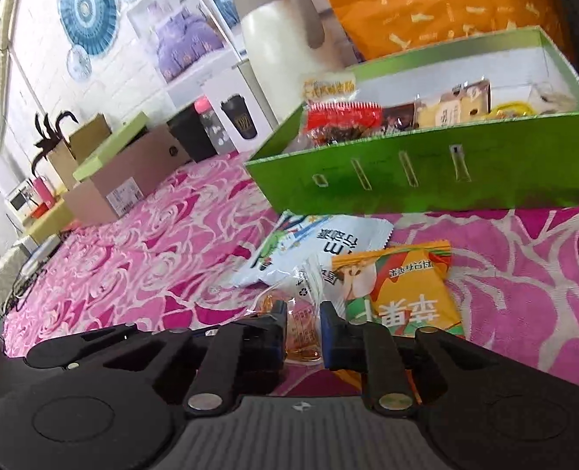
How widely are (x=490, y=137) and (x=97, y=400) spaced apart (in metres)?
0.199

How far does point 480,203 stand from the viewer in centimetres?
18.8

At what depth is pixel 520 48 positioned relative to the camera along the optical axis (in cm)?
23.1

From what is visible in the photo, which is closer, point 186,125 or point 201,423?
point 201,423

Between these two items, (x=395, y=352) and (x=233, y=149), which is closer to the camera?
(x=395, y=352)

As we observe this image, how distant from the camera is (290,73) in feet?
1.293

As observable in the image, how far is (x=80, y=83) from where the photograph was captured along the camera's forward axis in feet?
2.512

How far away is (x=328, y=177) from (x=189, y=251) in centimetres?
17.7

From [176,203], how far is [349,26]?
1.182ft

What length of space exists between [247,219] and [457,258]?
21.3 cm

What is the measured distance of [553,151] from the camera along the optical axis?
0.132m

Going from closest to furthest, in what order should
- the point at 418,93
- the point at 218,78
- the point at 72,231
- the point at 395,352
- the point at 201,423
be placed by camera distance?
the point at 201,423
the point at 395,352
the point at 418,93
the point at 218,78
the point at 72,231

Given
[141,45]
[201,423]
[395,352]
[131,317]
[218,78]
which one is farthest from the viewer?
[141,45]

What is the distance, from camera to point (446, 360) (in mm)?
67

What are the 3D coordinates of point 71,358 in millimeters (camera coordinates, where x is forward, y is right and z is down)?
(151, -129, 73)

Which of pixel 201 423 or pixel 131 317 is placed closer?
pixel 201 423

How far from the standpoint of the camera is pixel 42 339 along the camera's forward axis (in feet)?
1.230

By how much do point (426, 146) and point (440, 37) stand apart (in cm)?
23.9

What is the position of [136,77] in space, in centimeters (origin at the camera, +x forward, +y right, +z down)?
(65.9, -37.5, -37.7)

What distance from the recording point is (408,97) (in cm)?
35.0

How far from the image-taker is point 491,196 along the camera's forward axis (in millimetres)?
179

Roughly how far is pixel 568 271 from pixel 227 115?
1.705 ft

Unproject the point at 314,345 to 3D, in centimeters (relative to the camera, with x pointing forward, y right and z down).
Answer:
(13.0, 1.0, 4.6)
